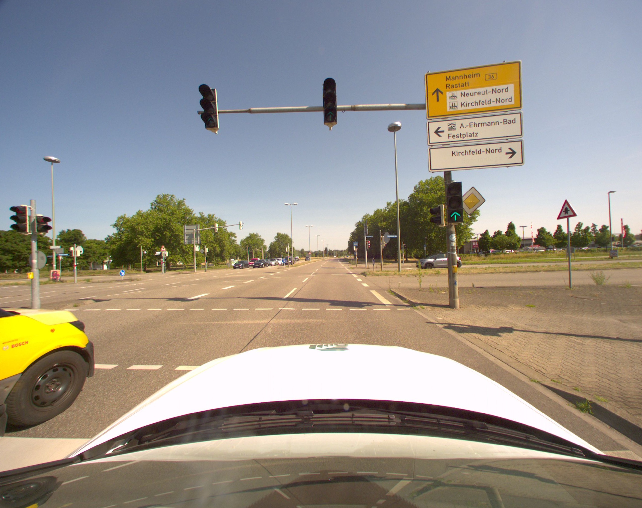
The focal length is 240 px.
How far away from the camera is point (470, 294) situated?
895 centimetres

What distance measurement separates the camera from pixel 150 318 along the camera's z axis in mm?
6407

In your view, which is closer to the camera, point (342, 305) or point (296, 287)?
point (342, 305)

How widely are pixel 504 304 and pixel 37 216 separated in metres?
14.7

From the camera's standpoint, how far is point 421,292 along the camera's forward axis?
930 cm

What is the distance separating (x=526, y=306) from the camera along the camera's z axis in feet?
22.0

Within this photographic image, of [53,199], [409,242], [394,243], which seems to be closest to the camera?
[53,199]

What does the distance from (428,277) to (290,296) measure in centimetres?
1052

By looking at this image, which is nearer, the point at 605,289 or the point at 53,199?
the point at 605,289

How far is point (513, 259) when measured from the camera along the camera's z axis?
1513 inches

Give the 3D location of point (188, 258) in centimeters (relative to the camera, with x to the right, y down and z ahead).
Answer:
(-2873, 122, 5034)

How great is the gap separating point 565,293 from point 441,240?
39.8m

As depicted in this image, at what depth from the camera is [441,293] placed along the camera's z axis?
919cm

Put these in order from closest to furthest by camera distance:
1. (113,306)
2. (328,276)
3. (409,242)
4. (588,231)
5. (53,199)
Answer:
1. (113,306)
2. (328,276)
3. (53,199)
4. (409,242)
5. (588,231)

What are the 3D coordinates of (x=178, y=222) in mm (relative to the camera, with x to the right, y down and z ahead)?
(-31489, -6321, 51386)

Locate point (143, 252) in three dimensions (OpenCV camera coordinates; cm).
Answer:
(-3454, -4, 4554)

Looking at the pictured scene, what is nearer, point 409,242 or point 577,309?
point 577,309

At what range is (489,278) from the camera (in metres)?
14.1

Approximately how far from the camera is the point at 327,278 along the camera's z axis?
16.9 meters

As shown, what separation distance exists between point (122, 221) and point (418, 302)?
70.1 metres

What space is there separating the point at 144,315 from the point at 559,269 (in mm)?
24269

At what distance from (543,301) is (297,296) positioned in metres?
8.02

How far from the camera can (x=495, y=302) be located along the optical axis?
23.8 feet
